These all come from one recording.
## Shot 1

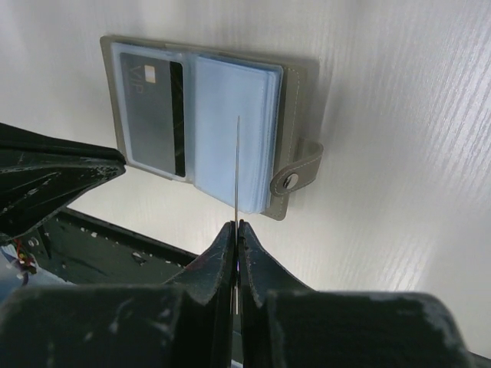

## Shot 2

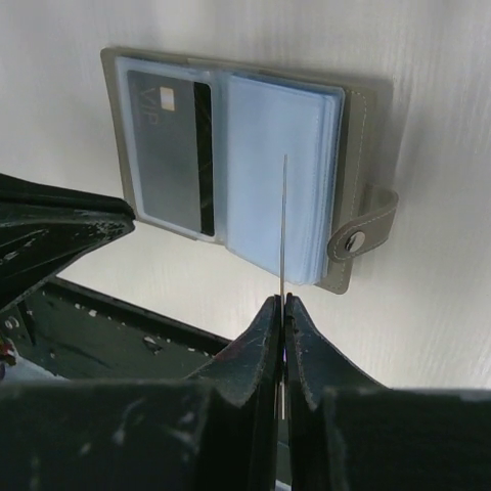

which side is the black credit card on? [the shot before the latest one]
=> Left
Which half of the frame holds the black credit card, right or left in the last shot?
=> Left
